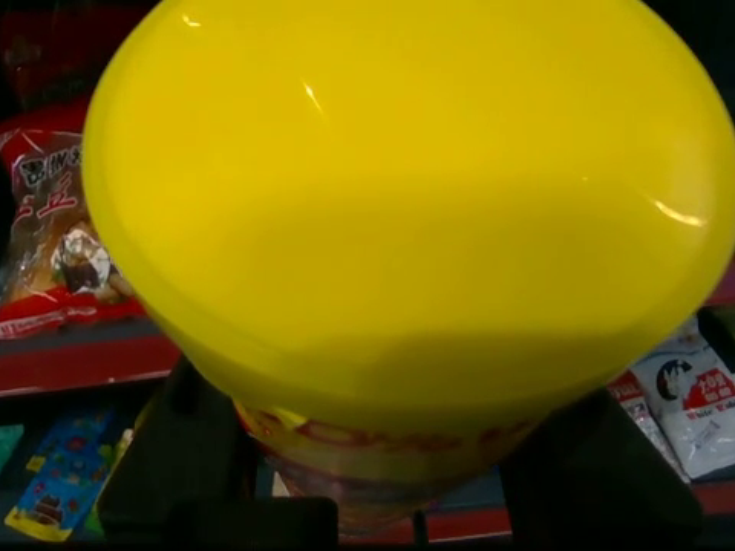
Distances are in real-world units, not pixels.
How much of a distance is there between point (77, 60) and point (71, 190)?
7.48 inches

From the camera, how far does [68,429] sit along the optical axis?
840 millimetres

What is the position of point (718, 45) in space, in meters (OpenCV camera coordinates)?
(0.408, -0.269, 0.616)

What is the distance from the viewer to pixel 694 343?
2.600 ft

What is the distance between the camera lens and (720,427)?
0.719 meters

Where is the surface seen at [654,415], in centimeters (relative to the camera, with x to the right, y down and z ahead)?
(41.1, 20.2, 74.2)

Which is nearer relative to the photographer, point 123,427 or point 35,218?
point 35,218

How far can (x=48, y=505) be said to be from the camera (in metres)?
0.747

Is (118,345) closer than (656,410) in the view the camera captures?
Yes

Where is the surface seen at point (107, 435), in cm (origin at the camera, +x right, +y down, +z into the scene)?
(-45.1, 27.9, 83.2)

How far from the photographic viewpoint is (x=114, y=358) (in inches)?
17.31

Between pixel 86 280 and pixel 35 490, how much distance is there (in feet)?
1.773

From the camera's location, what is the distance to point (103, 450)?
31.89 inches

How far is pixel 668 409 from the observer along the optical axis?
735 millimetres

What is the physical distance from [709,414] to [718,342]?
0.482ft

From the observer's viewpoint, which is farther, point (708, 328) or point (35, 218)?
point (708, 328)

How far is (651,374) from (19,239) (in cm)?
84.1

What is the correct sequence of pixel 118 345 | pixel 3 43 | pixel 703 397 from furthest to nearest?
pixel 703 397 > pixel 3 43 > pixel 118 345

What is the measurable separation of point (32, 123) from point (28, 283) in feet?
0.607

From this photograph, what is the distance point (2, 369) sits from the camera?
1.491ft

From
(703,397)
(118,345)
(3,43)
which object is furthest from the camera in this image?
(703,397)

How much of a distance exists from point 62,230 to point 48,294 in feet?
0.208

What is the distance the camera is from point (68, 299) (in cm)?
45.2
